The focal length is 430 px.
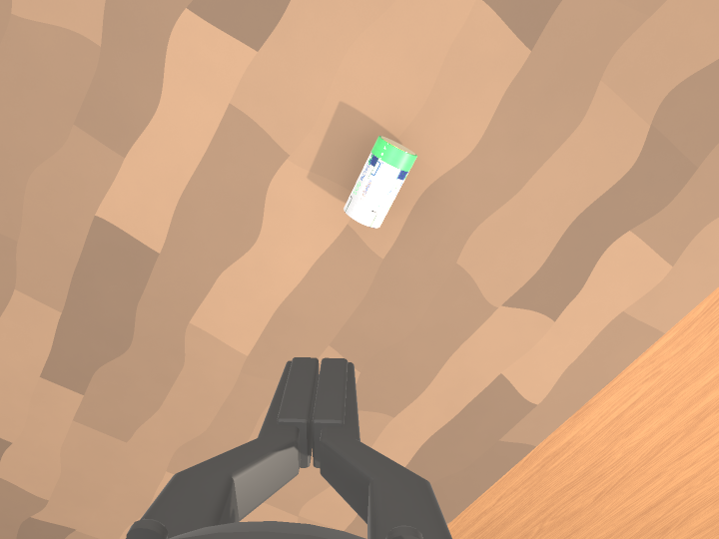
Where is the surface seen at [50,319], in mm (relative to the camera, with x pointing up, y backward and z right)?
(-38, -321, -231)

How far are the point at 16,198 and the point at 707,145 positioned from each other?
1.459 feet

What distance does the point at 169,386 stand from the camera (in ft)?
1.146

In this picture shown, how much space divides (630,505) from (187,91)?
69.84 inches

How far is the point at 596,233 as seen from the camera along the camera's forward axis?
0.295 m

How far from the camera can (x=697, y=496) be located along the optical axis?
55.36 inches

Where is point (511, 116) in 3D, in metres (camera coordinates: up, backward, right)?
(0.093, -0.262, 0.093)

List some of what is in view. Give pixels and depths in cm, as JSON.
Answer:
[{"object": "battery", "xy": [379, 182], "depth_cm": 25.3}]

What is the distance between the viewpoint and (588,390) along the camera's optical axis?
1.164ft

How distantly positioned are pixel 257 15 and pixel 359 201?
117mm

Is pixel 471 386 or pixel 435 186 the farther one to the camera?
pixel 471 386

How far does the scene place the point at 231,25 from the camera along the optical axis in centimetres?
24.0

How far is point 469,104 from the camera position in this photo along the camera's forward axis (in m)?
0.259

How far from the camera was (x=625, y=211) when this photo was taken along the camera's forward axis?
0.289 m

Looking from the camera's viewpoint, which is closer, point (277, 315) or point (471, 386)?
point (277, 315)

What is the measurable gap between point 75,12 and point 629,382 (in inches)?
55.25

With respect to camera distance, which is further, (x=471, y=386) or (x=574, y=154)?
(x=471, y=386)

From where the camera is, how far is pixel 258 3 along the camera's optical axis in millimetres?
236
